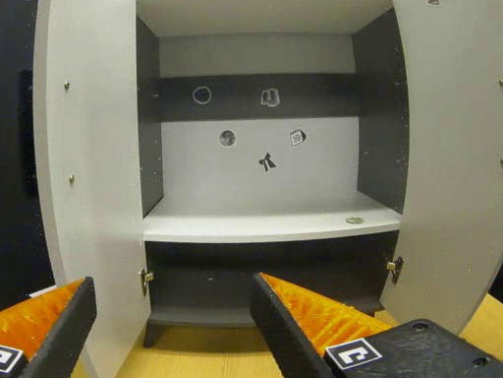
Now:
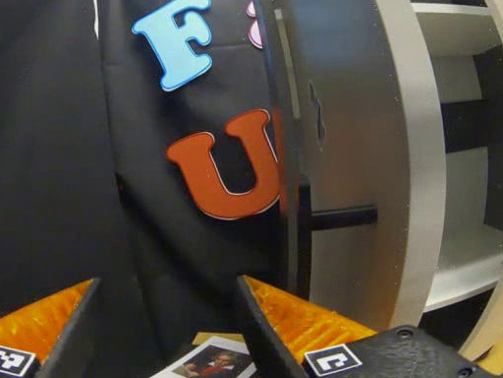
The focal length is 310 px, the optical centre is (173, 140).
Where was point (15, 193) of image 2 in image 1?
out of view
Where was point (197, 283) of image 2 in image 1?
hidden
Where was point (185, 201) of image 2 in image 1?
hidden
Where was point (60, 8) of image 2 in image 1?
out of view
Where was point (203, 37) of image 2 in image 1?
hidden
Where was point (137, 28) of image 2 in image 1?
hidden
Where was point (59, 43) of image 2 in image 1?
[6, 15]
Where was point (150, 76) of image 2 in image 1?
hidden
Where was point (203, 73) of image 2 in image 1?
hidden
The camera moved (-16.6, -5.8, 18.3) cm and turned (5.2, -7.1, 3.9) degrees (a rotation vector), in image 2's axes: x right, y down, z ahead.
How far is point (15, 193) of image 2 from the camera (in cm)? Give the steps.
Same point in image 1: out of view, so can't triangulate
Depth ≈ 64.2 cm
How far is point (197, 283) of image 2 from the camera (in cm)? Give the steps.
Same point in image 1: hidden, so can't triangulate
Depth ≈ 96.3 cm
